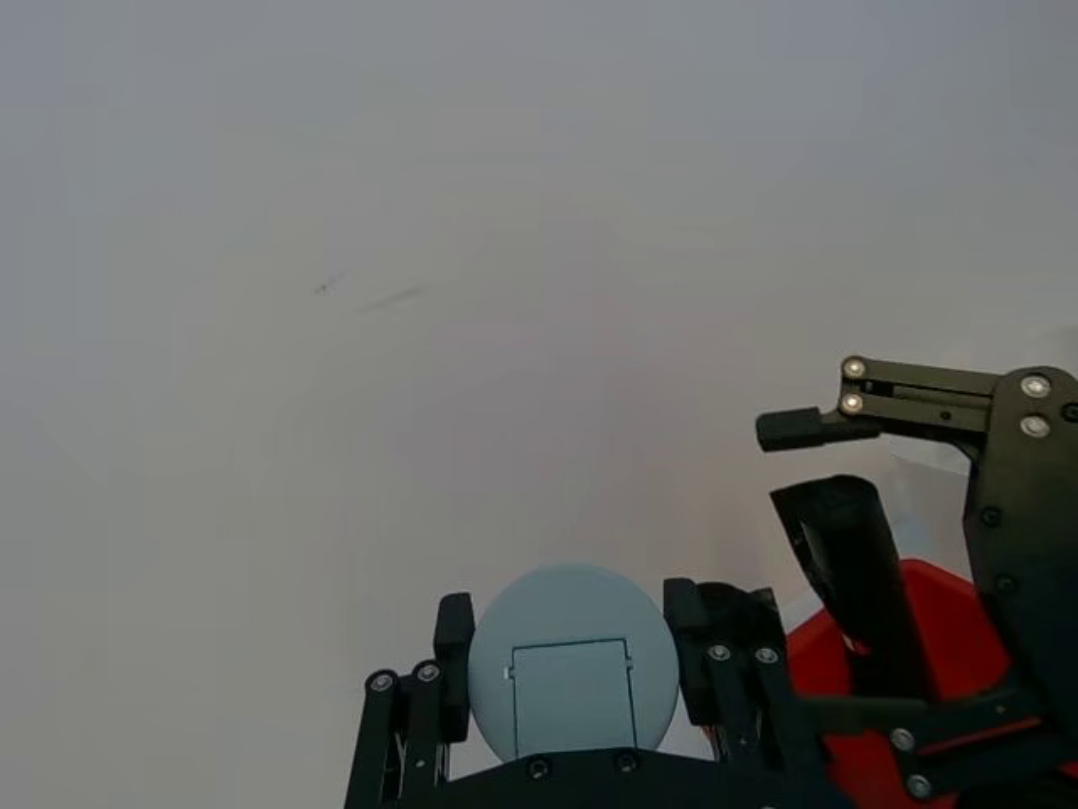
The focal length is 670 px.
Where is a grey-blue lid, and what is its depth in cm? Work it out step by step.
Position in the image: (573, 663)
Opposite edges: (468, 668), (674, 651)
Size in pixels = sqrt((674 - 468)**2 + (668 - 651)**2) = 207 px
Actual size ~ 5.1 cm
Depth = focal length * actual size / size in pixels = 670 * 5.1 / 207 = 16.5 cm
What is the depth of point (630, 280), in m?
0.433
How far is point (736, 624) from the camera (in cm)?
32.8
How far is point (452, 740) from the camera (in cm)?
16.0
